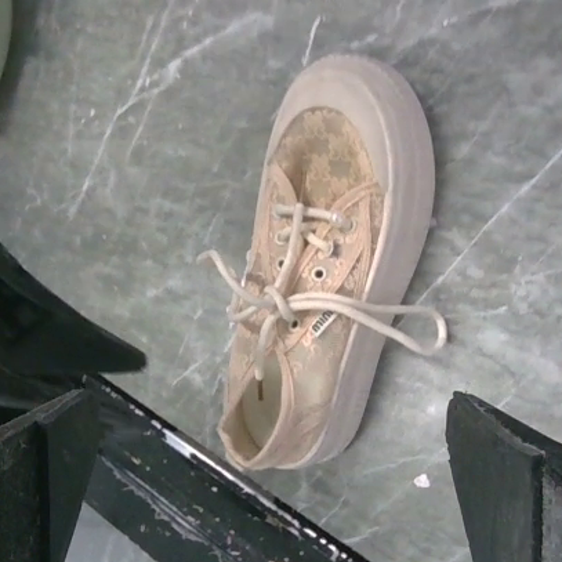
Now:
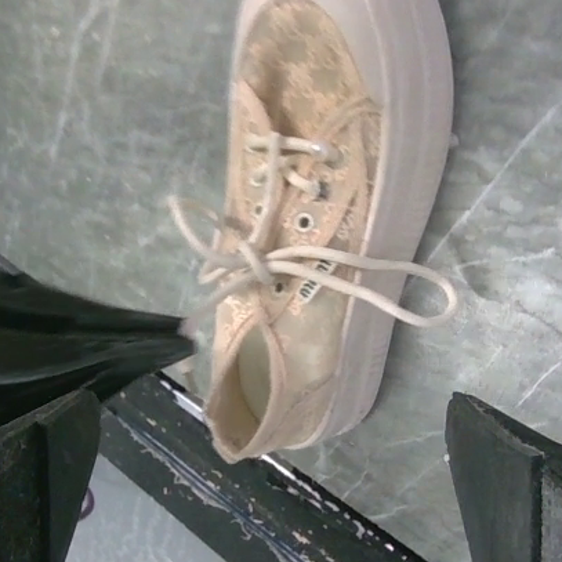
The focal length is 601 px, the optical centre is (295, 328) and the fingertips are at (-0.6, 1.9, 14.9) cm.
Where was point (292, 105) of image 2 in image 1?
[311, 185]
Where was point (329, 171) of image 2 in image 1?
[341, 236]
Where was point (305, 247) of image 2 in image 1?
[319, 293]
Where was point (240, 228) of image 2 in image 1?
[259, 281]
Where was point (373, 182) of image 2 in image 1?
[375, 246]
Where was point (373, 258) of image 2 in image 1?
[372, 304]
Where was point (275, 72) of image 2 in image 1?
[301, 160]
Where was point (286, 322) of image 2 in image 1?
[299, 351]
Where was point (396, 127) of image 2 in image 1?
[396, 207]
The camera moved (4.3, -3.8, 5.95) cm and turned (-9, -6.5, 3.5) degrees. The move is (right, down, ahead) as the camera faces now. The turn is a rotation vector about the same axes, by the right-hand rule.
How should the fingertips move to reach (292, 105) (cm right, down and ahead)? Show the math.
Same point in image 1: (311, 185)
Lens distortion: small
Without the rotation = (311, 185) rotated by (9, 6.5, -3.5) degrees = (370, 76)
Disparity in x = 370 - 292 = 78 px
Pixels from centre = 370 - 295 = 75 px
Depth = (focal length · move right - pixels from centre · move ahead) / disparity = (601 · 4.3 - 75 · 5.95) / 78 = (2584.3 - 446.25) / 78 = 2138.05 / 78 = 27.4 cm
Right of the camera = (x - centre x) · depth / focal length = (292 - 295) · 27.4 / 601 = -0.1 cm
Down from the camera = (y - centre y) · depth / focal length = (105 - 328) · 27.4 / 601 = -10.2 cm
Offset = (right, down, depth) - fingertips = (-0.1, -10.2, 27.4) - (-0.6, 1.9, 14.9) = (0.5, -12.1, 12.5) cm
Is that point where the fingertips would close? no
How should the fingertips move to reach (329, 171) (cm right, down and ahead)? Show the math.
Same point in image 1: (341, 236)
Lens distortion: small
Without the rotation = (341, 236) rotated by (9, 6.5, -3.5) degrees = (405, 129)
Disparity in x = 405 - 329 = 76 px
Pixels from centre = 405 - 295 = 110 px
Depth = (focal length · move right - pixels from centre · move ahead) / disparity = (601 · 4.3 - 110 · 5.95) / 76 = (2584.3 - 654.5) / 76 = 1929.8 / 76 = 25.4 cm
Right of the camera = (x - centre x) · depth / focal length = (329 - 295) · 25.4 / 601 = 1.4 cm
Down from the camera = (y - centre y) · depth / focal length = (171 - 328) · 25.4 / 601 = -6.6 cm
Offset = (right, down, depth) - fingertips = (1.4, -6.6, 25.4) - (-0.6, 1.9, 14.9) = (2.0, -8.5, 10.5) cm
Is that point where the fingertips would close? no
